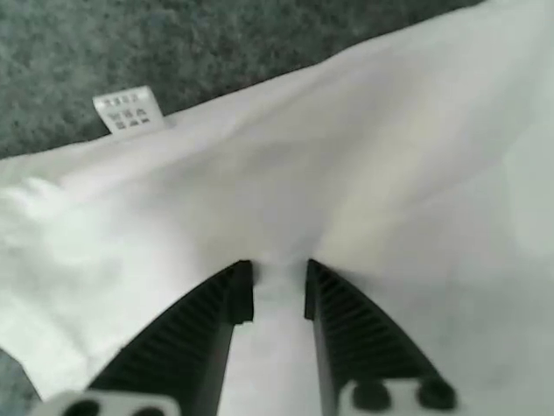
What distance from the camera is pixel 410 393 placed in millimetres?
75

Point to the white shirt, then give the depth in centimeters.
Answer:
[366, 172], 12.2 centimeters

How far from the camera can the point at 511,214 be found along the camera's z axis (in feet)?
0.414

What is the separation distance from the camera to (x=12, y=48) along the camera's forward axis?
10.8cm

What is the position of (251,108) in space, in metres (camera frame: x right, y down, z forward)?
(-0.007, -0.029, 0.116)

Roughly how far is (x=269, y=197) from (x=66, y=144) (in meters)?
0.061

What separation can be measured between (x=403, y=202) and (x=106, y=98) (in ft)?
0.304

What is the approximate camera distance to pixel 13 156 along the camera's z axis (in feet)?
0.388

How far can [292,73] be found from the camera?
0.112m

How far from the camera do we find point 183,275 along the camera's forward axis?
12.9cm

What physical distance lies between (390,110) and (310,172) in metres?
0.031

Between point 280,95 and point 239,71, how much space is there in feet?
0.046

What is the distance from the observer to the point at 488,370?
13.4 centimetres

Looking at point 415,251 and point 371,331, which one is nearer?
point 371,331

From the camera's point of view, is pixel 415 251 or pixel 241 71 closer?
pixel 241 71

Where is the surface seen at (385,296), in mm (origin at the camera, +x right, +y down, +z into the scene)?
(36, 29, 132)

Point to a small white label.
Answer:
[129, 111]

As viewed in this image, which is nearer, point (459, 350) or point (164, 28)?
point (164, 28)

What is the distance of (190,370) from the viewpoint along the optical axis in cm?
8.6
